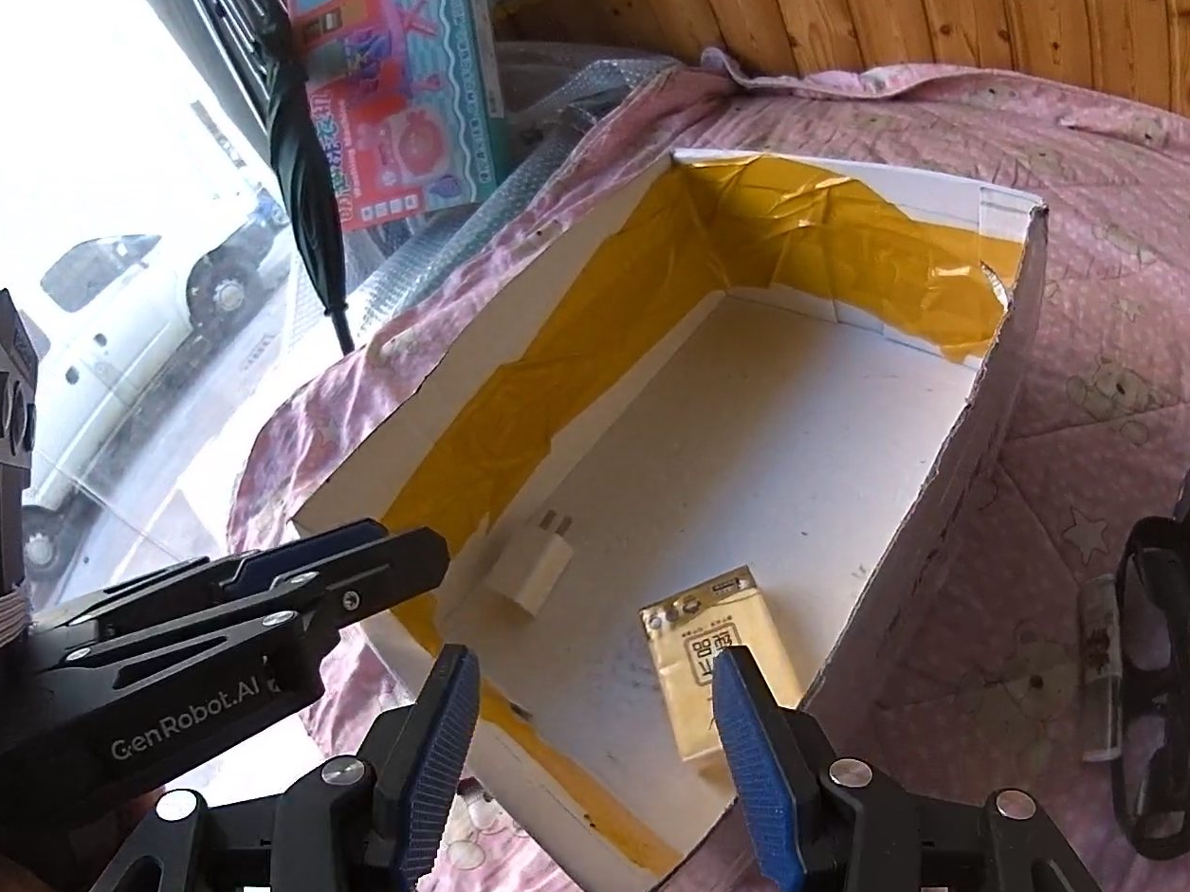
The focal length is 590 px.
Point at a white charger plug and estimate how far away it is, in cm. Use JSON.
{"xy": [532, 568], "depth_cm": 30.8}
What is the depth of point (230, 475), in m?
0.558
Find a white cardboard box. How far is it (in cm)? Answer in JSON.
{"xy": [911, 535], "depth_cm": 14.0}
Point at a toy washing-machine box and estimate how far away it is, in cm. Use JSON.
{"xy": [409, 70], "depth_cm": 58.1}
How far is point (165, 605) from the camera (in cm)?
14.2
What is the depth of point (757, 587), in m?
0.247
